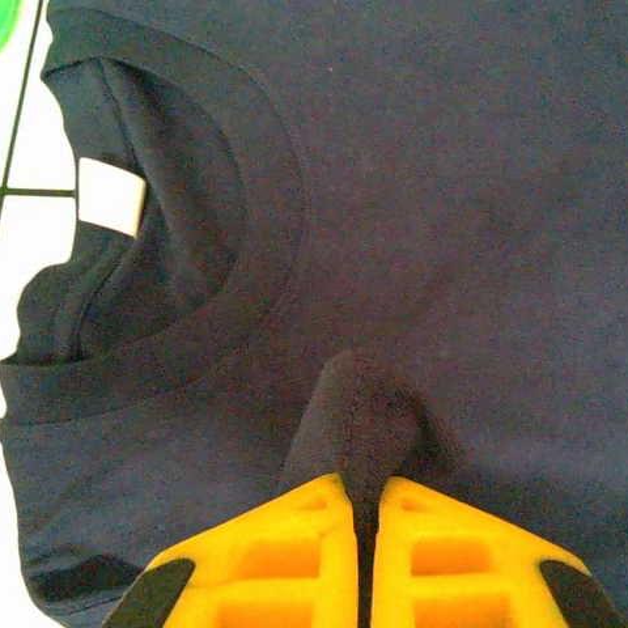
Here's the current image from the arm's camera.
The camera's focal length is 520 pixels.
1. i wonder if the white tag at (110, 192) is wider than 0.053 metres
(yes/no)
no
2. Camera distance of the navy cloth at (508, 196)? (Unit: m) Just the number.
0.191
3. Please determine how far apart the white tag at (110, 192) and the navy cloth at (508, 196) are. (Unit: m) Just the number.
0.155
